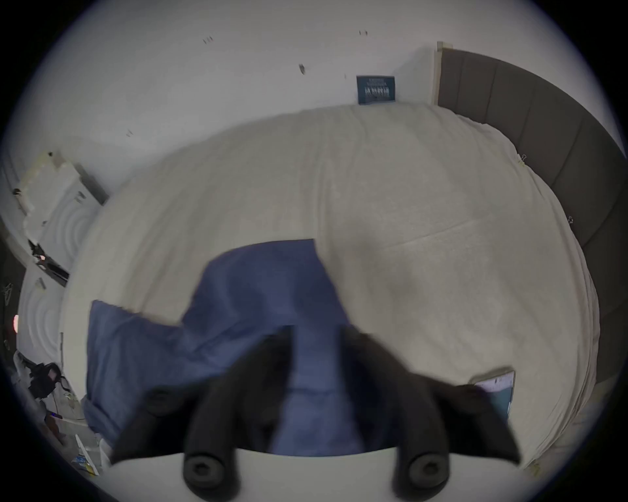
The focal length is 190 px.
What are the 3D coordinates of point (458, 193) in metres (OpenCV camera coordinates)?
(0.233, -0.093, 0.232)

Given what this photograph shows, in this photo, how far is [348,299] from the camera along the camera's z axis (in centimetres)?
18.9

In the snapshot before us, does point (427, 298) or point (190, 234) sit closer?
point (427, 298)

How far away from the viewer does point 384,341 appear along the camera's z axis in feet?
0.531

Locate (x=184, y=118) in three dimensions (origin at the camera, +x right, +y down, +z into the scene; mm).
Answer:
(-618, -633, 590)

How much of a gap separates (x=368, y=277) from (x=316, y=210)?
0.398ft

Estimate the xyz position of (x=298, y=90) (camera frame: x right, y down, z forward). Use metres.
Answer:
(-0.064, -0.682, 0.589)

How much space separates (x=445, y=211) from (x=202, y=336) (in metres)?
0.362

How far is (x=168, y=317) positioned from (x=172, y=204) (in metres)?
0.293

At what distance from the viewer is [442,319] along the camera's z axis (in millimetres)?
159

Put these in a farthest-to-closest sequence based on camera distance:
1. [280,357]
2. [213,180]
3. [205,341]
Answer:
[213,180]
[205,341]
[280,357]

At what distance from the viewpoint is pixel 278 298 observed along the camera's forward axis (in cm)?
18.6

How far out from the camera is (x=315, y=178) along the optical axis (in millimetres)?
301

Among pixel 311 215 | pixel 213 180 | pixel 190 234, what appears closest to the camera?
pixel 311 215

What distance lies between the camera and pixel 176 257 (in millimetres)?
263

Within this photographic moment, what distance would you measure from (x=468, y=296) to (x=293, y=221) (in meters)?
0.246

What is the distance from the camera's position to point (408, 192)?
0.823ft

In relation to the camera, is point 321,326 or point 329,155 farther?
point 329,155

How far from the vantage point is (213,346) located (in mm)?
172

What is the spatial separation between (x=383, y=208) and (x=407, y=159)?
148mm

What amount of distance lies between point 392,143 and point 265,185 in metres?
0.279

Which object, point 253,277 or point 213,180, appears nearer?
point 253,277

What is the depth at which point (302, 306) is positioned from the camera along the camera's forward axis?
0.600ft
